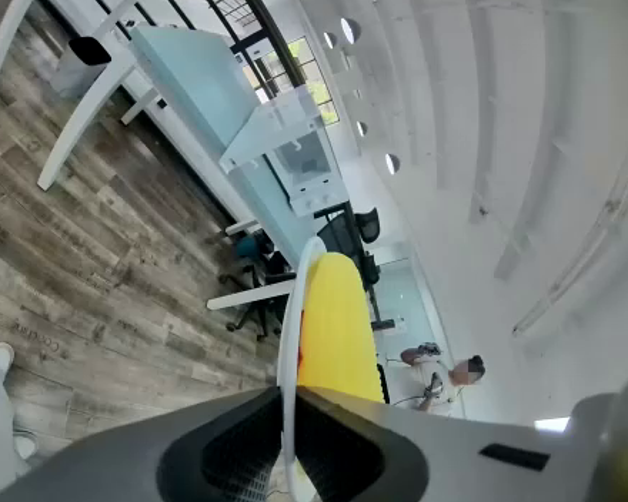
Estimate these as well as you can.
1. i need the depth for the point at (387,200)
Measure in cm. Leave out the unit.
647
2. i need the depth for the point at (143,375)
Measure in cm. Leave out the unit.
68
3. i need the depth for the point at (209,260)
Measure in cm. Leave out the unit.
139
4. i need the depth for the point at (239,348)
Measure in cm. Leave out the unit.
140
